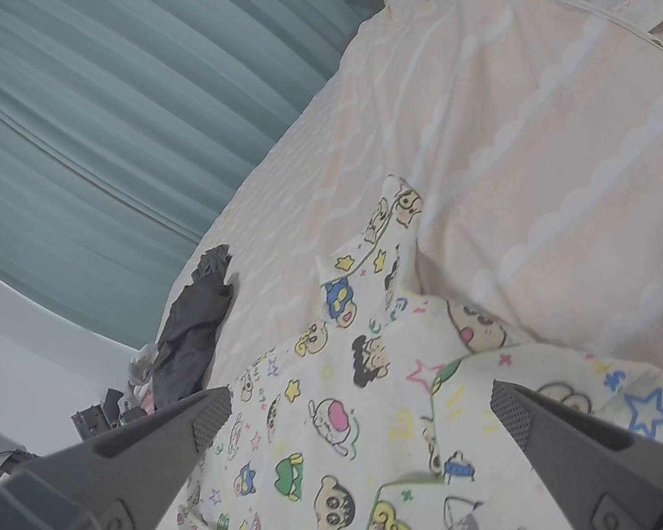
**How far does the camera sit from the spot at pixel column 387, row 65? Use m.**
Somewhere near 0.300 m.

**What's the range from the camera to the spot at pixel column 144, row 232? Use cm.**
The spot at pixel column 144, row 232 sits about 161.5 cm away.

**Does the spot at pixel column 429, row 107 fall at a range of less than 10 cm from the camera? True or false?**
false

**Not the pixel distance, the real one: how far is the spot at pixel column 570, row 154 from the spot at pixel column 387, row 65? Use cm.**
Approximately 26.0 cm.

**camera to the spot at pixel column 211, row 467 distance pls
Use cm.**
I'd say 35.2 cm.

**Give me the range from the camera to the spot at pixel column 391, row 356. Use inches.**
7.1 in.

